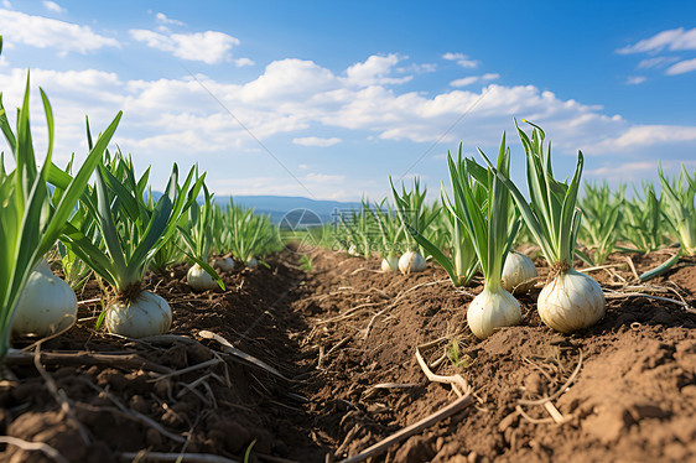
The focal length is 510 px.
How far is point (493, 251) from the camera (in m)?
0.700
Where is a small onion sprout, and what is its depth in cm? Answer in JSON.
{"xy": [556, 239], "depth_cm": 66.2}
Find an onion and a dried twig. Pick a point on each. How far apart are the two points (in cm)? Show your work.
Onion: pixel (45, 305), depth ≈ 56.5 cm
Dried twig: pixel (86, 360), depth ≈ 52.3 cm
Offset in the image plane ≈ 8.4 cm
Depth offset = 56.5 − 52.3 = 4.2 cm
Total distance = √(offset in the image plane² + depth offset²) = √(8.4² + 4.2²) = 9.4 cm
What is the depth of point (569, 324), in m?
0.624
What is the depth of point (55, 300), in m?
0.574
